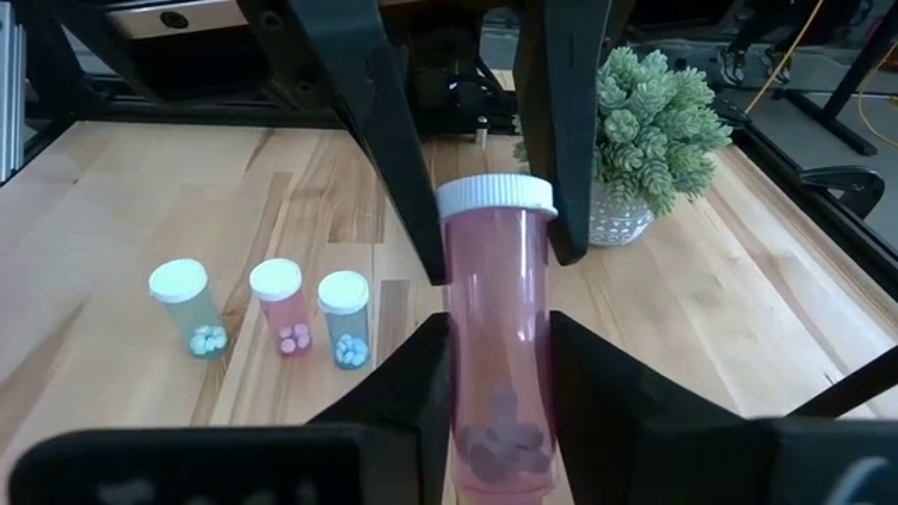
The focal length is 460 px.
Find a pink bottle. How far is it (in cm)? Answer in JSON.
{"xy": [275, 278], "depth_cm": 24.6}
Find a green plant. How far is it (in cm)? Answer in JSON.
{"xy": [660, 128], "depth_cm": 30.3}
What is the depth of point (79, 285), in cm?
30.3
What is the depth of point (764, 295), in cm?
35.4
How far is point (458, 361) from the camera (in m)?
0.096
